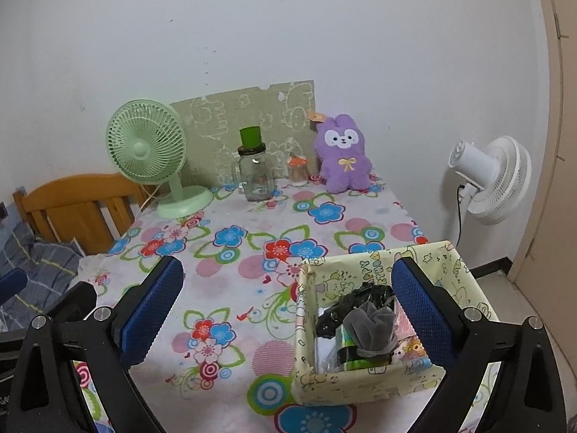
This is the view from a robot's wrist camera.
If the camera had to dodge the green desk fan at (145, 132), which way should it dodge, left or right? right
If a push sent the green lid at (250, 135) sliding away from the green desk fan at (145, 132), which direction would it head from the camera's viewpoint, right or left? right
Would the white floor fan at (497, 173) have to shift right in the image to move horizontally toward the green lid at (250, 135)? no
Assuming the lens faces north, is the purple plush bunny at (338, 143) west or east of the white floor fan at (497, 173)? west
